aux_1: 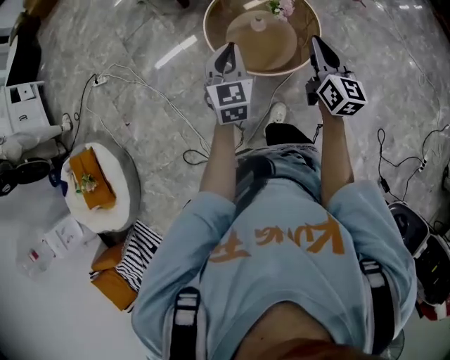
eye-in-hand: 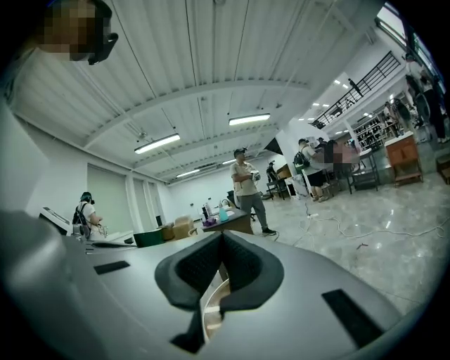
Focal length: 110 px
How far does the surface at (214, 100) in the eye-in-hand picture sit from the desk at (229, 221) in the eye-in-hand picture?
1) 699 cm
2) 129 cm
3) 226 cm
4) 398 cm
3
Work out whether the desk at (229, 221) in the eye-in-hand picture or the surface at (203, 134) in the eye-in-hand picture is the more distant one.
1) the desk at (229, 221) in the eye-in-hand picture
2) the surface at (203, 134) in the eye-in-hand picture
2
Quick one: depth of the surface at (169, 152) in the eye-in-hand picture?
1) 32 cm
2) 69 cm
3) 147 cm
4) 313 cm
4
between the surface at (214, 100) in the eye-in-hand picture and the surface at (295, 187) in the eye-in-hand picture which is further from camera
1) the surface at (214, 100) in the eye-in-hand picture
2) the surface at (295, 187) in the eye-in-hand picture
2
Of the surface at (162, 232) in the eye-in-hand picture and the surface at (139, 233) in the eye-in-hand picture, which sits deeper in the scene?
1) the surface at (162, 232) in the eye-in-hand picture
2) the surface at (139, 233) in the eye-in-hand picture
1
